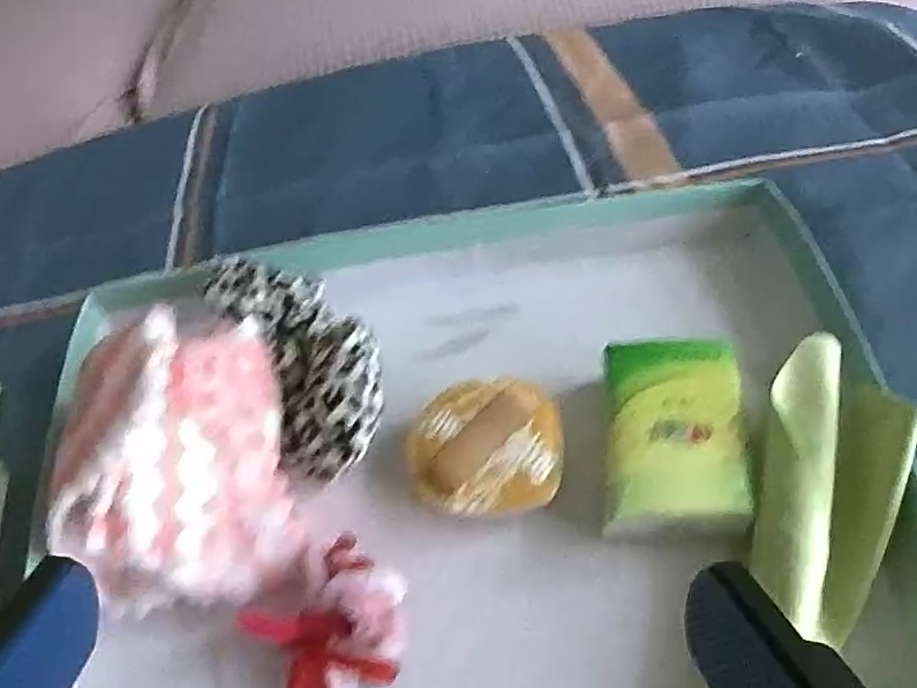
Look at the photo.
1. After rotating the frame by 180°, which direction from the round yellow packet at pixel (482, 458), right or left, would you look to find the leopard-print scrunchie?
Right.
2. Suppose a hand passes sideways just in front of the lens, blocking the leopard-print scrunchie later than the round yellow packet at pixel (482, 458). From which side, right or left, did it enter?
Right.
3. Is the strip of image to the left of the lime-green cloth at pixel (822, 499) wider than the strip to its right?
Yes.
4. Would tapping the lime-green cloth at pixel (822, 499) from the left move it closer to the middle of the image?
No.
